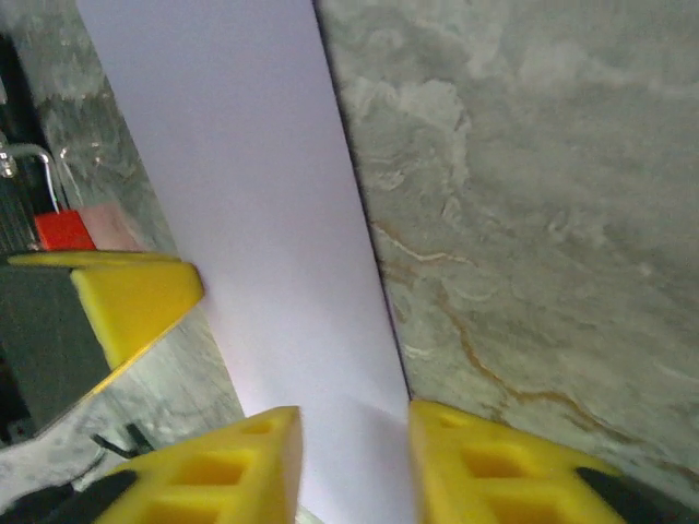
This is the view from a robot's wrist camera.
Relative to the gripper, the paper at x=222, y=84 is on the left.
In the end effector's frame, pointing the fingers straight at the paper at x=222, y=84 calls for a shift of 0.035 m left and 0.067 m up.
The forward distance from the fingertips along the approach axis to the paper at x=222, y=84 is 0.052 m.
